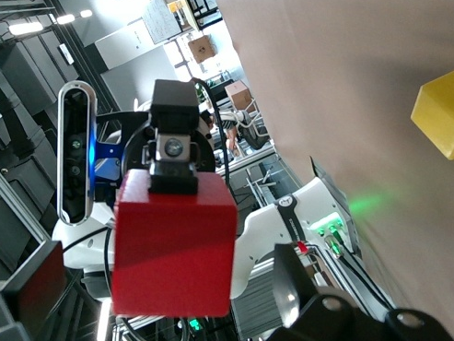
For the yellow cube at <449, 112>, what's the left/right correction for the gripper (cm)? Should be 20.4 cm to the right.
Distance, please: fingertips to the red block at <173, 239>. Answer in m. Around 0.019 m to the red block at <173, 239>.
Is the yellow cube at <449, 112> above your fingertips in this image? Yes.
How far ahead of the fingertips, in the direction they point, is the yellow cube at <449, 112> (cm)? Approximately 10.8 cm.
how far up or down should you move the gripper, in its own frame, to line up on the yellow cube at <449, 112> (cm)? Move 5.4 cm up.
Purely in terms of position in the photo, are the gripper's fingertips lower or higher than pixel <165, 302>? The gripper's fingertips are higher in the photo.
